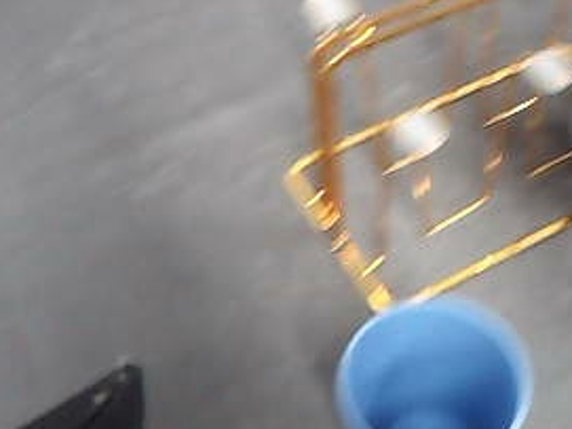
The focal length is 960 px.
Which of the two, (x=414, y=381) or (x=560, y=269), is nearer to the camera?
(x=414, y=381)

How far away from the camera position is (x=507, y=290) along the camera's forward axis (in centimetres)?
56.4

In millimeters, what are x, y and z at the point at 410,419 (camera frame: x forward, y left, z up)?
(510, -67, -110)

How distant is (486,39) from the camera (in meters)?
0.682

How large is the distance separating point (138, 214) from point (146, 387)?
0.120m

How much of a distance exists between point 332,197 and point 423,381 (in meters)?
0.129

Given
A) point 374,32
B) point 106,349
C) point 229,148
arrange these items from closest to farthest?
1. point 374,32
2. point 106,349
3. point 229,148

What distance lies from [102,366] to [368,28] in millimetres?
248

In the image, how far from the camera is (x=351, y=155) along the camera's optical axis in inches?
24.87

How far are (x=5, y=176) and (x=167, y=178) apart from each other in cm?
10.5

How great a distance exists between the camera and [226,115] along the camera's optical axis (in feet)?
2.163

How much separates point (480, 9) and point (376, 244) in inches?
8.69

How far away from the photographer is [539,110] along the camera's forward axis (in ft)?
2.074

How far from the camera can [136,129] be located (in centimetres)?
65.7

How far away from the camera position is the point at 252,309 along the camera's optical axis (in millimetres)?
573

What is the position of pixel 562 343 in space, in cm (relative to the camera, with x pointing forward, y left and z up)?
(54.1, -15.9, -7.5)

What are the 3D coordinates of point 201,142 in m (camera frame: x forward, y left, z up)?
(0.647, 0.056, 0.048)

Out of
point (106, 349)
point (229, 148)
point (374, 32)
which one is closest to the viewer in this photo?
point (374, 32)

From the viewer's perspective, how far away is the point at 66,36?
2.333ft

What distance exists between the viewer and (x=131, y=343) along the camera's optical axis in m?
0.566

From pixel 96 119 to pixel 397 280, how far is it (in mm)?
239

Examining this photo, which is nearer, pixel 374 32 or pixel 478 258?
pixel 374 32
